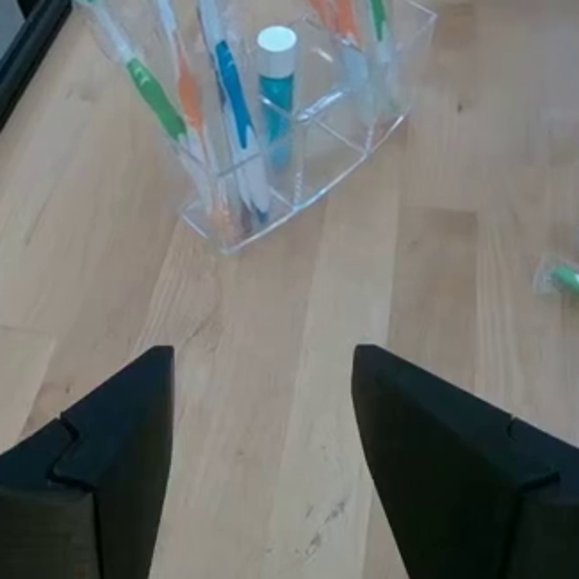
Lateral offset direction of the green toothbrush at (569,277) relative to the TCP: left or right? Right
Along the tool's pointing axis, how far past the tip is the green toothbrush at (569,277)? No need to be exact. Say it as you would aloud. Twenty-one centimetres
